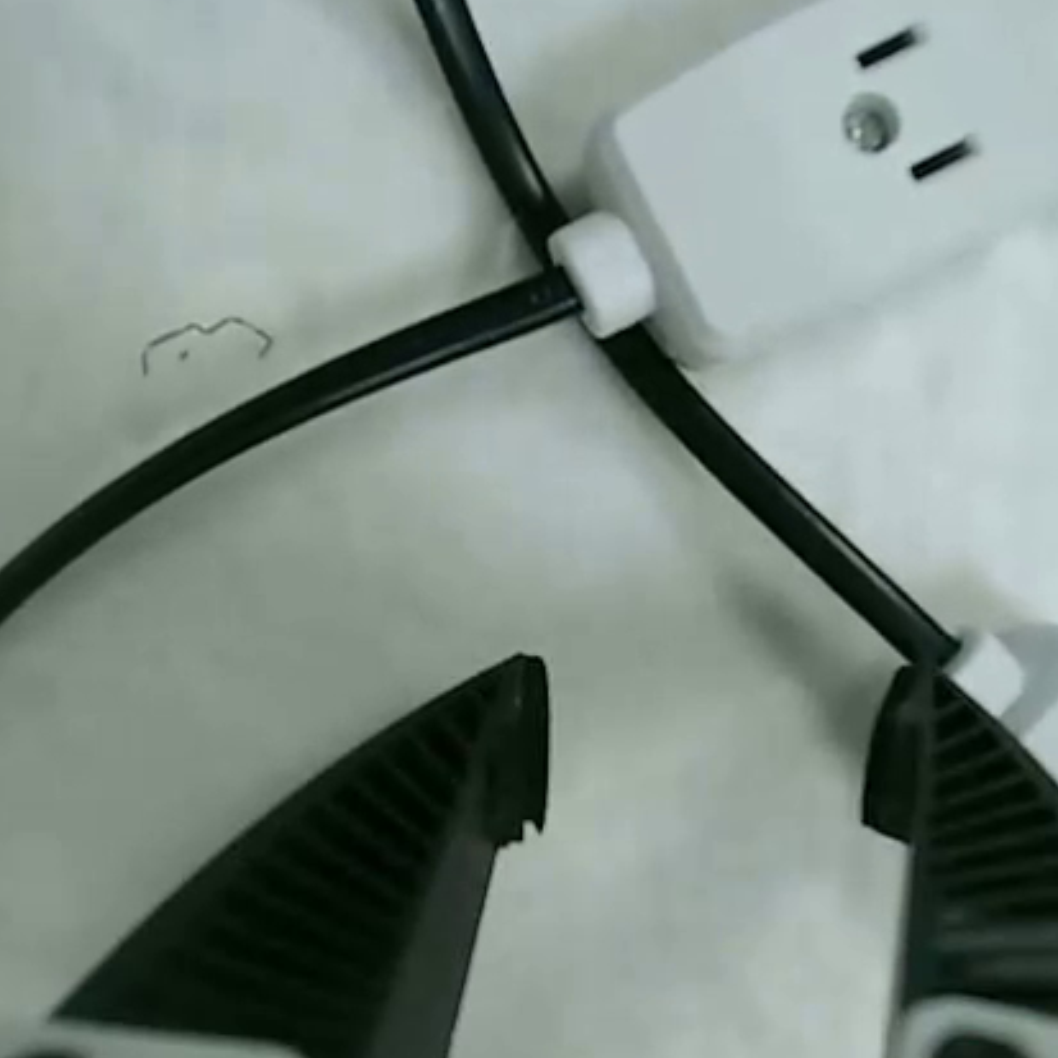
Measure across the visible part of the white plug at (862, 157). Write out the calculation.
Actual size ≈ 2.8 cm
Opposite edges: (789, 15), (922, 272)
Apparent size = √((922 − 789)² + (272 − 15)²) = 289 px
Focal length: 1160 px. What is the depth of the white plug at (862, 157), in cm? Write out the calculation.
Depth = focal length × actual size / apparent size = 1160 × 2.8 / 289 = 11.2 cm
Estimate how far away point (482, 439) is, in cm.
13.4
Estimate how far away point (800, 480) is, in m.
0.14
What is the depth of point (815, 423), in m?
0.14
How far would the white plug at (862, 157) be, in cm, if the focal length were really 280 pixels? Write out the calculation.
Depth = focal length × actual size / apparent size = 280 × 2.8 / 289 = 2.7 cm
